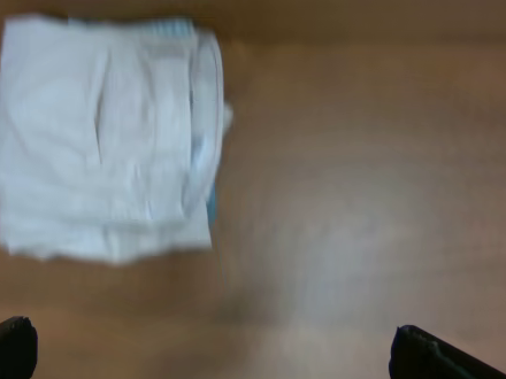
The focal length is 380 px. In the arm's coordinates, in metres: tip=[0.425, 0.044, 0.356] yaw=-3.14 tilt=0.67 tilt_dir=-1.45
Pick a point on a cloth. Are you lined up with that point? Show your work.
Cloth: at (112, 121)
Going straight down, the gripper lands at: (242, 297)
Error right in the picture: about -0.141 m
Error up in the picture: about 0.189 m
Picture right, in the arm's axes = (cos(yaw), sin(yaw)) = (cos(-3.14), sin(-3.14)) = (-1.000, -0.002)
Picture up, in the arm's axes = (-sin(yaw), cos(yaw)) = (0.002, -1.000)
Move = error right * picture right + error up * picture up = -0.141 * (-1.000, -0.002) + 0.189 * (0.002, -1.000) = (0.141, -0.189) m
Target = tip + move = (0.425, 0.044) + (0.141, -0.189) = (0.566, -0.145) m
Distance to move = sqrt(0.141^2 + (-0.189)^2) = 0.236 m
Lined up (within 0.02 m)? 0.236 >= 0.02, so no
